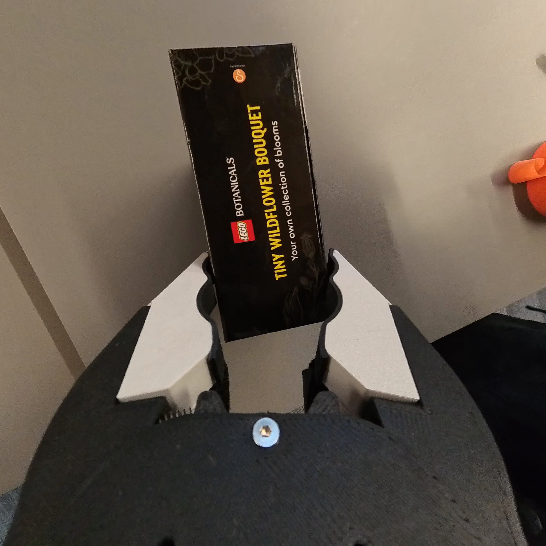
Operator: How far apart, point to point, are the spot at (43,540) and the spot at (149,21) in cm? Number only.
Robot: 30.7
Operator: Please determine how far apart the spot at (322,268) and the spot at (531,183) are. Answer in cm. Number only.
Robot: 31.6
Operator: Estimate the distance from the camera to the spot at (267,267). Answer in cm. Number only.
Robot: 11.3
Operator: Would the spot at (149,21) be more than 40 cm from the camera in this shot? (Y/N)
Robot: N
Operator: Is the spot at (531,183) nearer the camera than the spot at (24,263) is? (Y/N)
Robot: N
Operator: Need depth of the spot at (322,268) from the camera. Answer in cm. Number only.
Robot: 11.7
